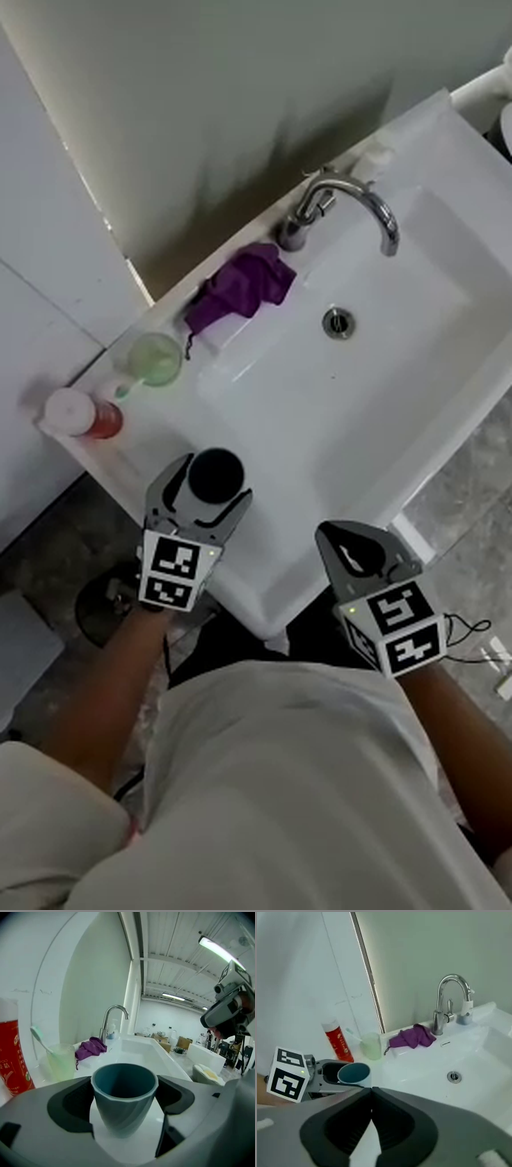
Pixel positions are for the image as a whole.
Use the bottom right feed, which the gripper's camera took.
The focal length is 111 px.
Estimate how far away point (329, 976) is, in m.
0.38
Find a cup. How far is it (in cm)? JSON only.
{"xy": [354, 1073], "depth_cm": 28.0}
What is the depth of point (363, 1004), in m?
0.44
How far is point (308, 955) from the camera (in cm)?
33.4
